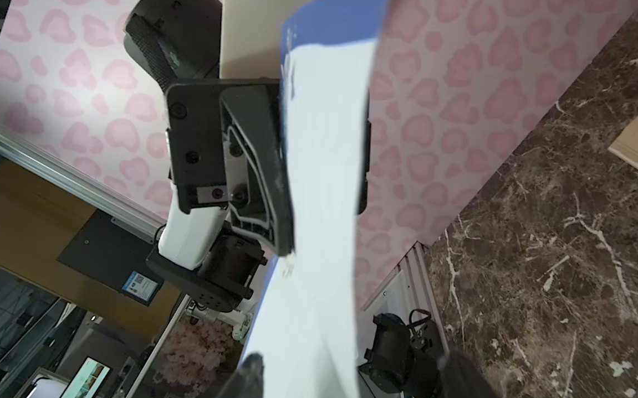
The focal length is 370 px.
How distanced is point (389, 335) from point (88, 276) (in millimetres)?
751

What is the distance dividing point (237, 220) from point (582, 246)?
500 mm

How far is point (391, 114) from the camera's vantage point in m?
0.751

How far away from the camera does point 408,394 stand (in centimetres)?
60.0

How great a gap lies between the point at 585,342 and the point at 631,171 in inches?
8.72

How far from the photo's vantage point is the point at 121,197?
88.2 cm

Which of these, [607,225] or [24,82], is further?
[24,82]

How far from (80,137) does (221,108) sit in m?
0.812

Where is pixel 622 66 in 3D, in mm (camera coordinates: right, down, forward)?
(499, -203, 551)

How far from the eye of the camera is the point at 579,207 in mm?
514

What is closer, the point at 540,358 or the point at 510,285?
the point at 540,358

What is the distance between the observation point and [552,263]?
1.681 ft

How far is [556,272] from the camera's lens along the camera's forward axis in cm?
50.2

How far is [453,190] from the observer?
0.812m

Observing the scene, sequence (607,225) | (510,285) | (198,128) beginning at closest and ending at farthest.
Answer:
(198,128)
(607,225)
(510,285)

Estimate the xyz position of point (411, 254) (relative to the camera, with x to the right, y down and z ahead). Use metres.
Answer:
(0.223, 0.119, 0.880)

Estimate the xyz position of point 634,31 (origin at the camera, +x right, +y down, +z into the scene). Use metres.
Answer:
(0.533, -0.264, 0.559)

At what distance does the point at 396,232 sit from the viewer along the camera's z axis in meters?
0.876

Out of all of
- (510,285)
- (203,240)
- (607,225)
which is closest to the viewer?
(203,240)

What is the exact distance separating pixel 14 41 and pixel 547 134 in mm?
1023

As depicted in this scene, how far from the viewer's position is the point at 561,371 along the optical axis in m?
0.438

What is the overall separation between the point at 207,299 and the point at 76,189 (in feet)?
1.782
